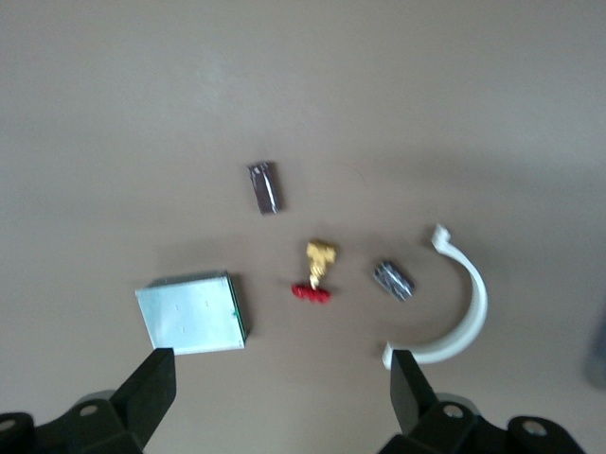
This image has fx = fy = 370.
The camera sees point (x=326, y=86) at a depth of 16.7 inches.
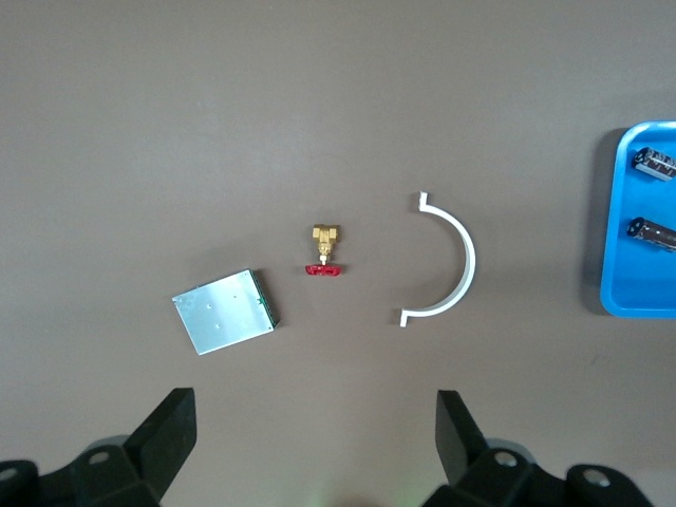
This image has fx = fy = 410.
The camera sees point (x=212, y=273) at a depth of 25.1 inches.
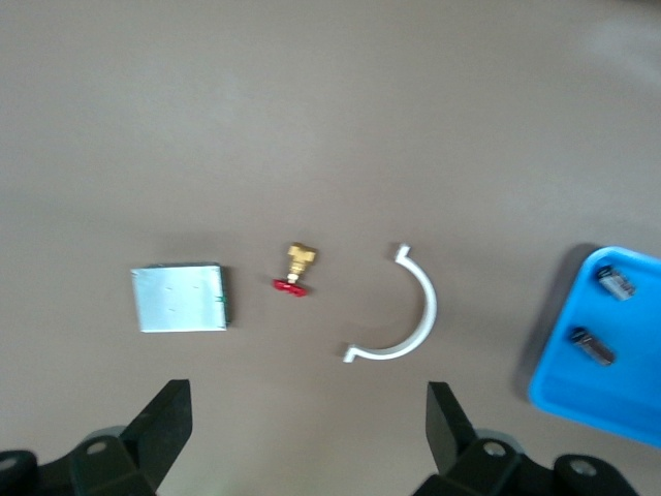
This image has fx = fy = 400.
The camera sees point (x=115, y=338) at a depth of 25.5 inches.
